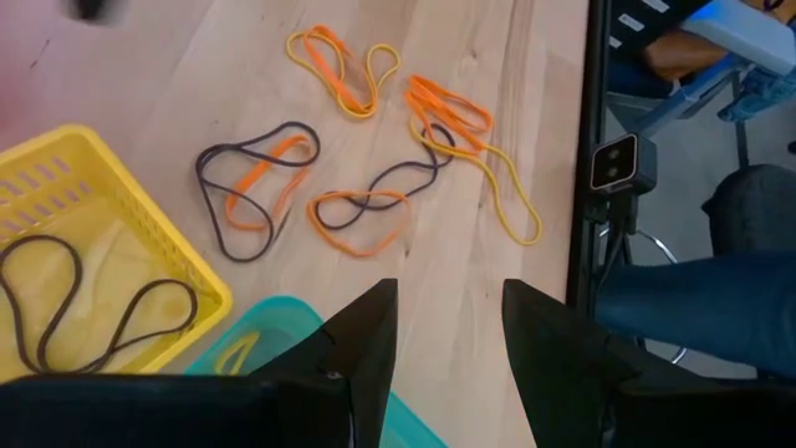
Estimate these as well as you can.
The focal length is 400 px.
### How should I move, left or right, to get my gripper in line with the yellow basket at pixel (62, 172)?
left

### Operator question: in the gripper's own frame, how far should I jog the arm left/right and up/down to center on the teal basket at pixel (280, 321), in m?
left 0.078m, down 0.070m

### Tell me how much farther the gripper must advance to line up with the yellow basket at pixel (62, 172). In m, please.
0.094m

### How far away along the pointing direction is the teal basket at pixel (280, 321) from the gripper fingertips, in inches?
3.8in

